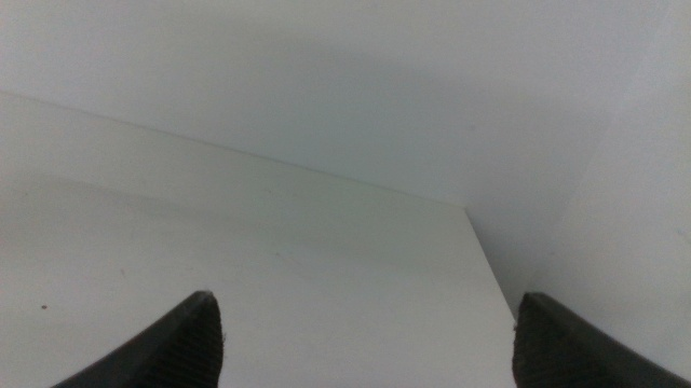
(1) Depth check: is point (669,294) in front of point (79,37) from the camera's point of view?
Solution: yes
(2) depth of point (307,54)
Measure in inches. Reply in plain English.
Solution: Point (307,54) sits 24in from the camera.
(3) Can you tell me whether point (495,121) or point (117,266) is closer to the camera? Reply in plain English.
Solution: Of point (495,121) and point (117,266), the camera is closer to point (117,266).
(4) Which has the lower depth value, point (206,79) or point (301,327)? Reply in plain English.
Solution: Between point (301,327) and point (206,79), the nearer to the camera turns out to be point (301,327).
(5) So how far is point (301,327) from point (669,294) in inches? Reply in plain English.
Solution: Point (669,294) lies at a distance from point (301,327) of about 14in.
